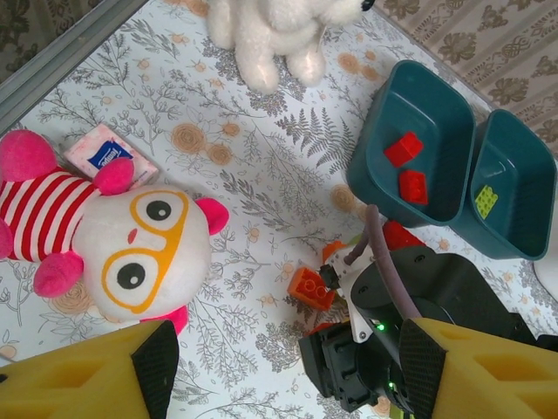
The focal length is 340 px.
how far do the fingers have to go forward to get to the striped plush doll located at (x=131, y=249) around 16.0 cm
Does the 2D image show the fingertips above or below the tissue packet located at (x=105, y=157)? below
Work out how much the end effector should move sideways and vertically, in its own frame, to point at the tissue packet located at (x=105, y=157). 17.8 cm left, 2.7 cm down
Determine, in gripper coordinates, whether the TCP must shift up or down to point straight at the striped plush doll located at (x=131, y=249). down
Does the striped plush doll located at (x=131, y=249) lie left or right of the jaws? left
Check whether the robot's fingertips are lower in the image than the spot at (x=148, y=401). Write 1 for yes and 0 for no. 0
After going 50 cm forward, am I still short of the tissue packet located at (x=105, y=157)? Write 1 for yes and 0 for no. 0
